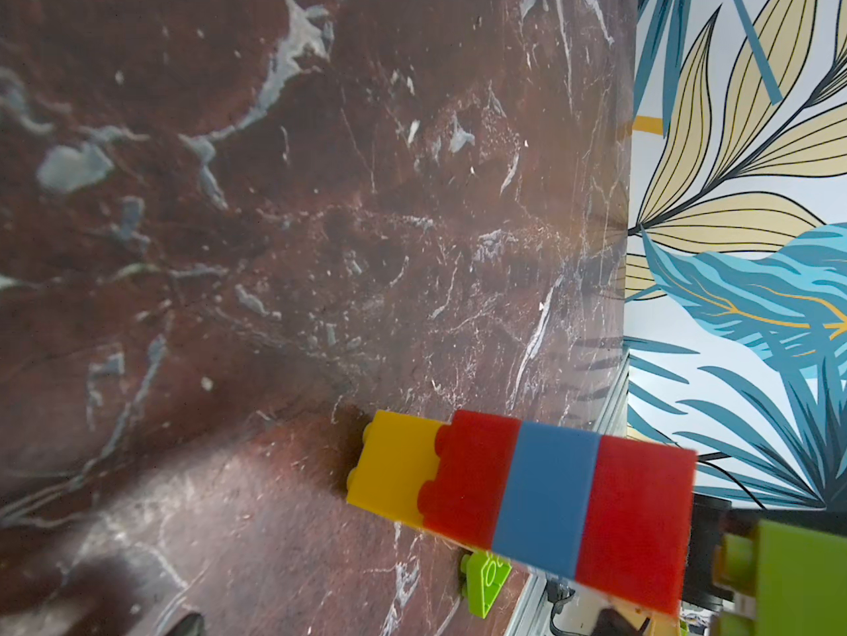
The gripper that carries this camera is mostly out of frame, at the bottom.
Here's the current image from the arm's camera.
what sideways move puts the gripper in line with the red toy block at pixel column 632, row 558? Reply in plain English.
The side offset from the fingertips to the red toy block at pixel column 632, row 558 works out to 5 cm to the right.
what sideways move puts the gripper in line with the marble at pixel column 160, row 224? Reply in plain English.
The side offset from the fingertips to the marble at pixel column 160, row 224 works out to 5 cm to the left.
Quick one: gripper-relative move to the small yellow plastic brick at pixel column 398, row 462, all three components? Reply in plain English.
In gripper coordinates, the offset from the fingertips to the small yellow plastic brick at pixel column 398, row 462 is 0 cm to the left, 0 cm up and 5 cm forward.
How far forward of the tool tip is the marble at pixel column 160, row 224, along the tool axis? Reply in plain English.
Along where the gripper points, the separation between its tips and the marble at pixel column 160, row 224 is 4 cm.
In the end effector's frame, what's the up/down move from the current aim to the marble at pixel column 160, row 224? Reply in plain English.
In the tool frame, the marble at pixel column 160, row 224's up/down displacement from the approach line is 7 cm up.
